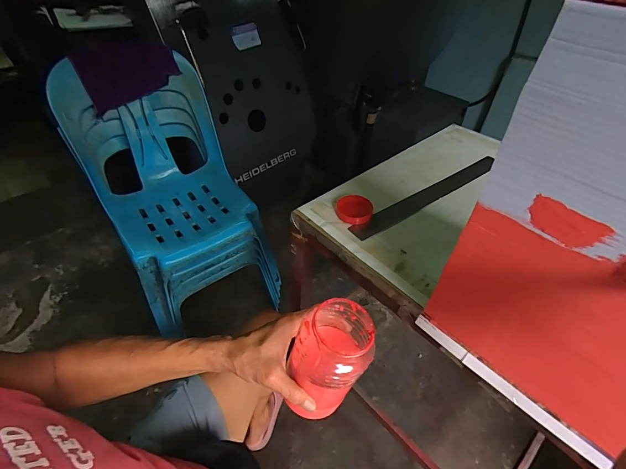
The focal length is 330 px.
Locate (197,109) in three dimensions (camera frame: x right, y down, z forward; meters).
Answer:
(-0.373, -0.405, 1.068)

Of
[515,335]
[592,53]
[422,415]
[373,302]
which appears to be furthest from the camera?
[373,302]

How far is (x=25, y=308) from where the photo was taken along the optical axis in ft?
4.644

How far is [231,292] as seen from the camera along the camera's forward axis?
61.76 inches

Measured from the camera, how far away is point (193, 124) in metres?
1.106

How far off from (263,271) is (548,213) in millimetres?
944

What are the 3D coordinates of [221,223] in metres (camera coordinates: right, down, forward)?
(-0.270, -0.034, 0.976)

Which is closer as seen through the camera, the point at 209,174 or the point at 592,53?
the point at 592,53

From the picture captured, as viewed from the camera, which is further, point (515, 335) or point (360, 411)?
point (360, 411)

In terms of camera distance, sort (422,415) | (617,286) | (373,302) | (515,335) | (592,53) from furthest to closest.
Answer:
(373,302), (422,415), (515,335), (617,286), (592,53)

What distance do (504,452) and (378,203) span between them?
961 millimetres

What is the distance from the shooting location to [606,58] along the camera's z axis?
0.688 ft

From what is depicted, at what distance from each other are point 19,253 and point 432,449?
1.992 meters

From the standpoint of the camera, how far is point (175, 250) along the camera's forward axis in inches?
34.75

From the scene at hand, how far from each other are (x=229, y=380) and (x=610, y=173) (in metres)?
0.610

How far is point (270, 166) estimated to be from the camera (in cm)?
180.7

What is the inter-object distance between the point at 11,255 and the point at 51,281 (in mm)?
302

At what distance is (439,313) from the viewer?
476mm

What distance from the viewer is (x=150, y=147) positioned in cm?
105.8

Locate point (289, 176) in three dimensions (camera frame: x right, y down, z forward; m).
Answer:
(-0.133, -0.330, 1.867)

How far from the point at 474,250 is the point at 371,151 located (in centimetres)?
167.1

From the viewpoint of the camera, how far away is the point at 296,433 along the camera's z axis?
3.517 feet

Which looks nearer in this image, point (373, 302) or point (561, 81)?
point (561, 81)
